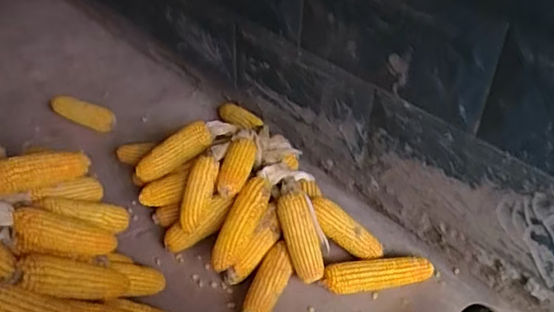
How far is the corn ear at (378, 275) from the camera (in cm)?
106.5
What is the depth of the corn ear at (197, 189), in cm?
108.7
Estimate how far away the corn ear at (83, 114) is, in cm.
143.4
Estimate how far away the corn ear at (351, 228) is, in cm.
109.6
